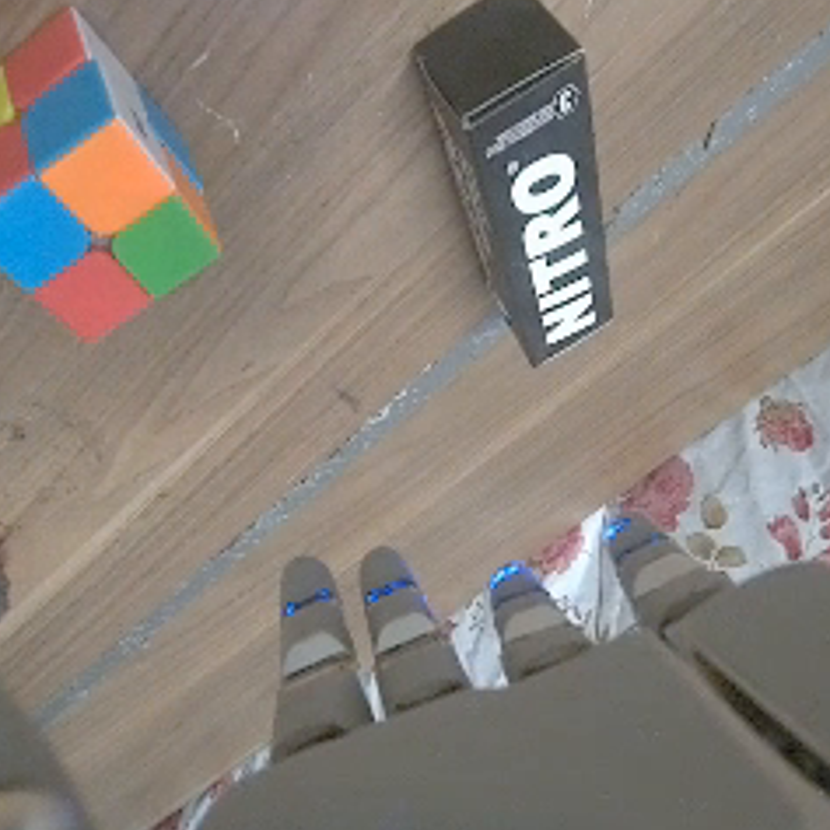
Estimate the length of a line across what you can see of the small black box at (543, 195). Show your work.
Physical span ≈ 12.9 cm
Opposite edges: (479, 1), (590, 333)
Apparent span = sqrt((590 - 479)^2 + (333 - 1)^2) = 350 px
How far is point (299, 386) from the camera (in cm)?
36.7
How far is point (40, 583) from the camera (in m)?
0.404
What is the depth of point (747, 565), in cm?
53.9
